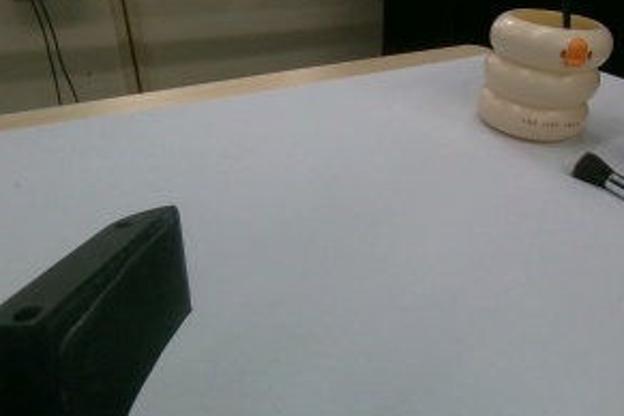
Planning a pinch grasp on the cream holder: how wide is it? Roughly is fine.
95 mm
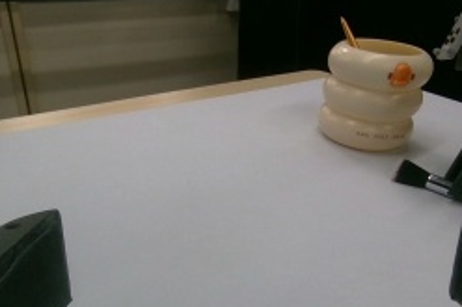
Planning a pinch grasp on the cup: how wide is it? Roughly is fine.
100 mm
